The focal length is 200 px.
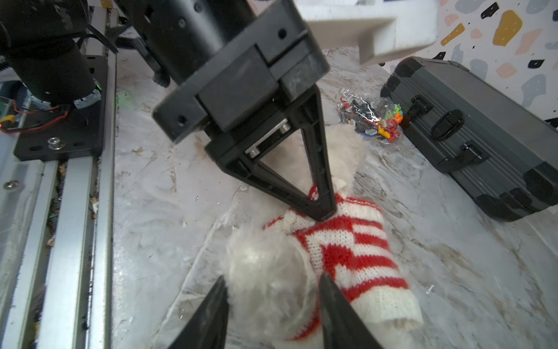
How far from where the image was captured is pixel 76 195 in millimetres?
199

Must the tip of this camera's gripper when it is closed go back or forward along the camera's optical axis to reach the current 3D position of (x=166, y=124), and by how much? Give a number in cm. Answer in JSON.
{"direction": "back", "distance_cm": 2.2}

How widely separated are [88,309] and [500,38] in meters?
0.798

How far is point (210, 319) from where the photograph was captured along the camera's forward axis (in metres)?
0.068

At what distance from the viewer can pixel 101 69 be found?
0.303 m

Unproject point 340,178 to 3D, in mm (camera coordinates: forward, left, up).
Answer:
(142, -48, -4)

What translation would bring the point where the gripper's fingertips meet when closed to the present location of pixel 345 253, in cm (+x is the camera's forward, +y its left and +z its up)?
(3.0, -4.6, 0.2)

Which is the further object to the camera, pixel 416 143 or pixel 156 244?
pixel 416 143

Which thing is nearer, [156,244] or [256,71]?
[256,71]

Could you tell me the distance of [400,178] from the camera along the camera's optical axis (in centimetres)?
33.3

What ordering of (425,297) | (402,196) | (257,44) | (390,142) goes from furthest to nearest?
1. (390,142)
2. (402,196)
3. (425,297)
4. (257,44)

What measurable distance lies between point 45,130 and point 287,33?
0.994ft

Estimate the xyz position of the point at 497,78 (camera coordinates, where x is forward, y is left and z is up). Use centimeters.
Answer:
(44.7, -50.7, 19.8)

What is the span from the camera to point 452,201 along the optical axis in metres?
0.332

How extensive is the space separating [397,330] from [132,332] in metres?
0.186

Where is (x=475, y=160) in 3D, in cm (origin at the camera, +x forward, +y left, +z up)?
(31.8, -32.6, 1.7)

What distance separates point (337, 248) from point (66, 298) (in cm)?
21.2

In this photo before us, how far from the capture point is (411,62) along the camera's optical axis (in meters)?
0.406

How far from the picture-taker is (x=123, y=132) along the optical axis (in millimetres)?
257

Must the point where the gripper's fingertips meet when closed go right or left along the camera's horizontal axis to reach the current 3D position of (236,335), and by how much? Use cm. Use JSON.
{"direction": "left", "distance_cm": 3.1}

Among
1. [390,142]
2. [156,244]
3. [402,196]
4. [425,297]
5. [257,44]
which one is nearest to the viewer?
[257,44]

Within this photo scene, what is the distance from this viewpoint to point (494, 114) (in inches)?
13.20

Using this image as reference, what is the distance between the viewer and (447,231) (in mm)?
288

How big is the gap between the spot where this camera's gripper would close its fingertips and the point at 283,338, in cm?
3.1

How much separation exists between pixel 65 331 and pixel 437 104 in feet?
1.837

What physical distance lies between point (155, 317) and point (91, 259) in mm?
78

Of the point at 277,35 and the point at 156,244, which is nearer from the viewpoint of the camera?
the point at 277,35
